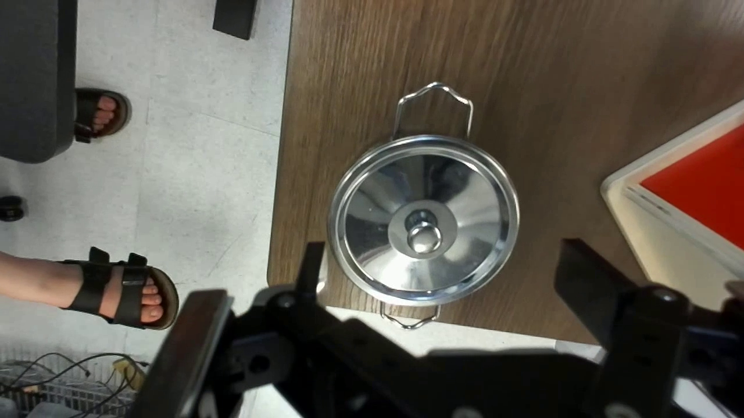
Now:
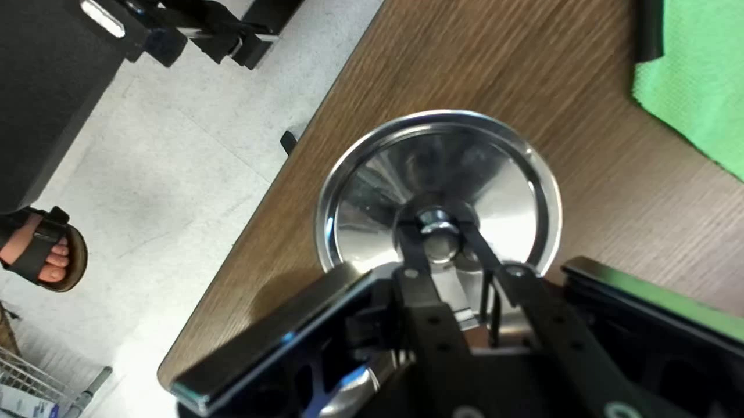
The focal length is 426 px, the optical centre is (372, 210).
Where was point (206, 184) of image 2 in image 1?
[254, 174]
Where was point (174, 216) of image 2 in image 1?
[239, 218]
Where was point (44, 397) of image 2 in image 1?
out of view
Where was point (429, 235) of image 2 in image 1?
moved
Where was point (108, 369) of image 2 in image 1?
hidden
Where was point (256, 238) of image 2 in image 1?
[307, 74]
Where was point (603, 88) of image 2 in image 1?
out of view
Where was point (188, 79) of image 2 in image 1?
[196, 78]
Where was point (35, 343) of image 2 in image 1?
hidden
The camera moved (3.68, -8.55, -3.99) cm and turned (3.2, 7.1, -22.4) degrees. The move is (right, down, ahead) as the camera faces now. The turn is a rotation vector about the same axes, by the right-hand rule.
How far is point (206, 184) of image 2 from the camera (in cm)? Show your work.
In image 1: (254, 174)
Lens distortion: small
Corrected for the turn = (254, 174) rotated by (-3.2, -7.1, 22.4) degrees = (216, 142)
Shift in y = 142 - 184 = -42 px
Pixels from centre = 142 - 210 = -68 px
Depth = (focal length * move down - pixels from centre * move ahead) / shift = (426 * (-8.55) - (-68) * (-3.99)) / (-42) = (-3642.3 - 271.32) / (-42) = -3913.62 / (-42) = 93.2 cm
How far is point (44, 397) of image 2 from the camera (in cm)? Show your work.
In image 1: out of view, so can't triangulate
Estimated depth ~ 109.9 cm
